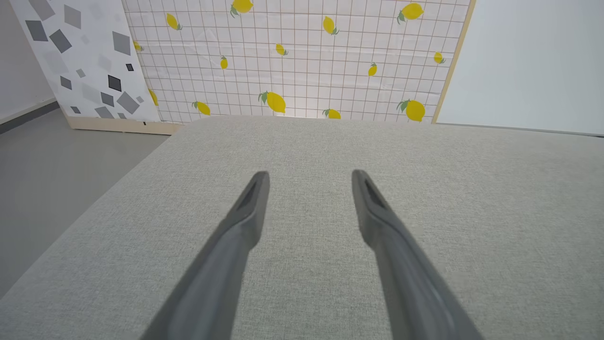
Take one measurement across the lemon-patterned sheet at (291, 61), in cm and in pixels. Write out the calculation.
Actual size ≈ 124.6 cm
Edge pixels: (140, 61), (451, 61)
Apparent size = 451 − 140 = 311 px
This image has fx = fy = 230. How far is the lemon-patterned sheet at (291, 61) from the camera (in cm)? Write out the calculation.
Depth = focal length × actual size / apparent size = 230 × 124.6 / 311 = 92.1 cm
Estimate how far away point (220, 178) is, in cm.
31.6
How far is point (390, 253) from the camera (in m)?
0.07
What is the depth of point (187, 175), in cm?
32.5
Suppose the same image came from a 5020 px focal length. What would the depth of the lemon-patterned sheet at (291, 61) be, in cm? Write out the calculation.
Depth = focal length × actual size / apparent size = 5020 × 124.6 / 311 = 2011.2 cm
